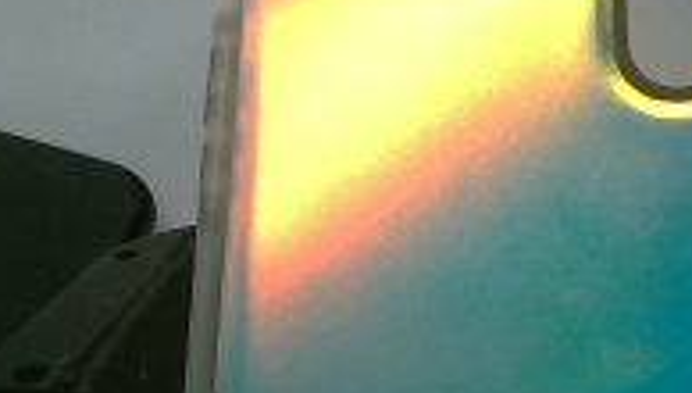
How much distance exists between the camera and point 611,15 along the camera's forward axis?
0.089 meters

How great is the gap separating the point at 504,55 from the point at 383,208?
0.074 ft

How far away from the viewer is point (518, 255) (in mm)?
81

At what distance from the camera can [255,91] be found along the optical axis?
0.298ft

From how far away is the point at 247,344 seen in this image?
0.268 feet

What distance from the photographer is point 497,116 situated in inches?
3.40

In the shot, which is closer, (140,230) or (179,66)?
(140,230)

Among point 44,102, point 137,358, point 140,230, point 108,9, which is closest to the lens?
point 137,358

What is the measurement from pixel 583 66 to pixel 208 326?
5.0 cm

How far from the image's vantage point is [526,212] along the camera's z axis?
0.269 ft

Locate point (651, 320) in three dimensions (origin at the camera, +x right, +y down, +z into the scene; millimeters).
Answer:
(31, 13, 76)

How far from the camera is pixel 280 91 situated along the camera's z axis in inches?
3.57

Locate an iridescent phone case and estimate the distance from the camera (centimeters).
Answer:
(504, 320), 7.9 centimeters

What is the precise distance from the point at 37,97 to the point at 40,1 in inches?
1.41

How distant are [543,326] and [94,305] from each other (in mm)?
45

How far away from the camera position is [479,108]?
0.285 ft

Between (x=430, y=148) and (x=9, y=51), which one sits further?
(x=9, y=51)

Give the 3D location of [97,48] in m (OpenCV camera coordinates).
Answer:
(-0.066, -0.039, 0.221)
